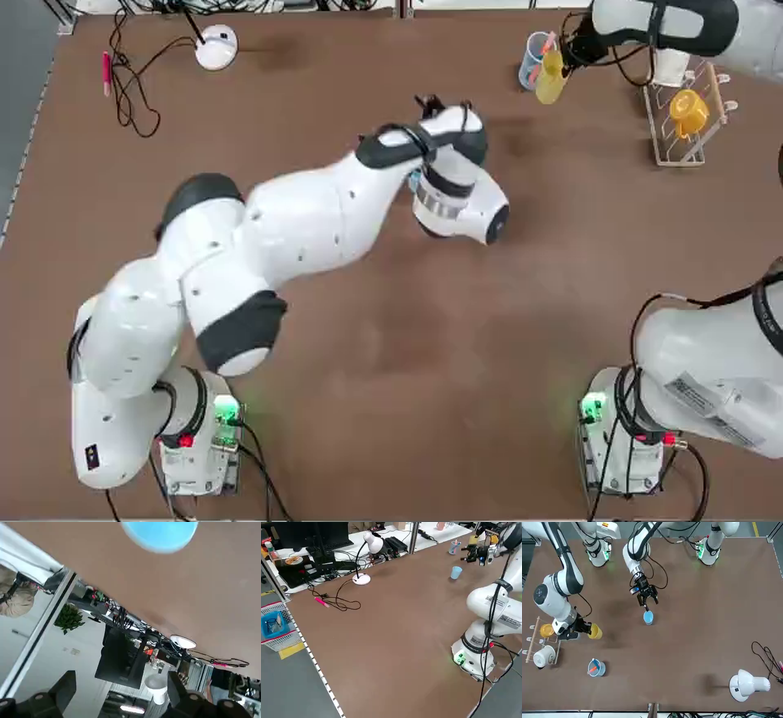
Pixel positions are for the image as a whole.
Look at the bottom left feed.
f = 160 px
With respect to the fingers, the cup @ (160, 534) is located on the right.
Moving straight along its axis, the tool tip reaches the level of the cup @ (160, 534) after 8.6 cm.
